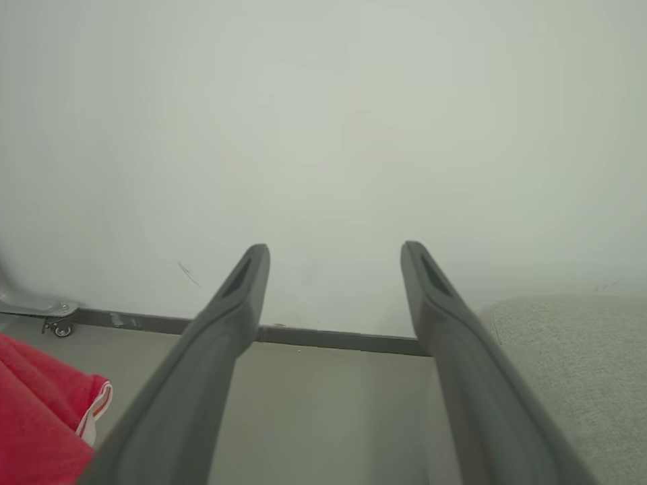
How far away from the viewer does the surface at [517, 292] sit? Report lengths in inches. It's about 25.5in away.
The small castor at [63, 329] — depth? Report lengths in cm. That's 77.6cm.
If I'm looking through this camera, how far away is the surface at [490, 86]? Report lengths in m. Close to 0.503m.
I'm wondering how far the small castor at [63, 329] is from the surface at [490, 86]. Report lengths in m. It comes to 1.013m.
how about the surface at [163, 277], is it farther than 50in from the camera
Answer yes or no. No.
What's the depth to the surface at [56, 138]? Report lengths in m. The camera is 0.631m from the surface at [56, 138].
